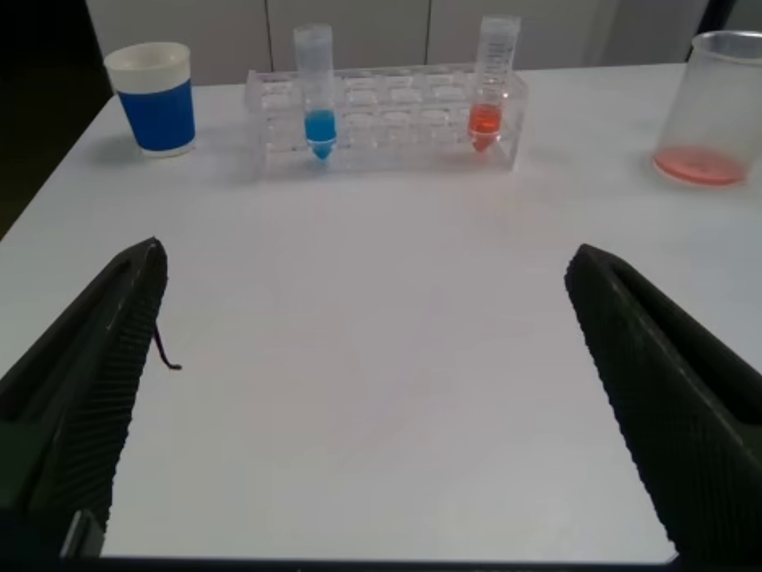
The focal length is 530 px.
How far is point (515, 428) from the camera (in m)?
0.278
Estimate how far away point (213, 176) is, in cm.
49.0
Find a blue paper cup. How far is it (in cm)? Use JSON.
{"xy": [148, 67], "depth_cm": 45.4}
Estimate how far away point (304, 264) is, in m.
0.387
